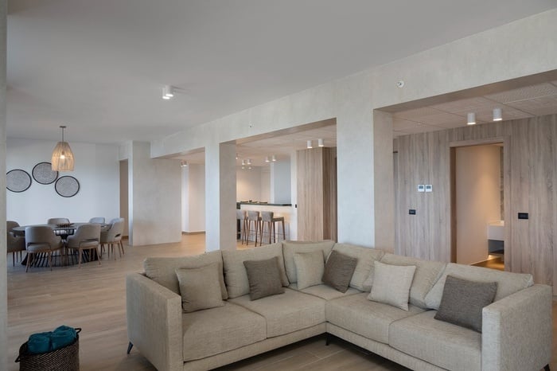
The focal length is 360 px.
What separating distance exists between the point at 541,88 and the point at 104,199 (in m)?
10.4

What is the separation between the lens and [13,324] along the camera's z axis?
4125mm

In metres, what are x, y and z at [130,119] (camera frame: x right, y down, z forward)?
(-2.82, -1.26, 6.88)

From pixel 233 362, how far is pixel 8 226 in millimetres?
7063

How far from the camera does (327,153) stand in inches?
362

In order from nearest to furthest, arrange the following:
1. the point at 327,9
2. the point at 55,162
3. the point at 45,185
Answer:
the point at 327,9 < the point at 55,162 < the point at 45,185

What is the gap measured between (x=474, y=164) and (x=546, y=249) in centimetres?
235

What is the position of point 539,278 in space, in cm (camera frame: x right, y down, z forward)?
(385, 137, 534)

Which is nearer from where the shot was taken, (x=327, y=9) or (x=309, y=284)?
(x=327, y=9)

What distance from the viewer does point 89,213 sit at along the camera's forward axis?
10242 mm

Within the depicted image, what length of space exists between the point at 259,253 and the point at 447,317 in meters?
1.87

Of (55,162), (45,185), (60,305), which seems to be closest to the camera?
(60,305)

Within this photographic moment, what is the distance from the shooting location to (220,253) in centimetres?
370

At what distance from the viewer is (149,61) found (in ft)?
12.7

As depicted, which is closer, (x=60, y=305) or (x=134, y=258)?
(x=60, y=305)

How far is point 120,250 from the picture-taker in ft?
28.1

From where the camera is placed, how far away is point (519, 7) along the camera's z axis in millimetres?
2783

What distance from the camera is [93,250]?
7.95 meters

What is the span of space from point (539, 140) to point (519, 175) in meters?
0.58

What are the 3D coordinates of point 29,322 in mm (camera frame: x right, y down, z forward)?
(-2868, 1583, 4168)

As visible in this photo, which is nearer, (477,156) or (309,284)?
(309,284)

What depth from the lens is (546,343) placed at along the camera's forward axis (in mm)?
2738

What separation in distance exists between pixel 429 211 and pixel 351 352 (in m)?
4.30
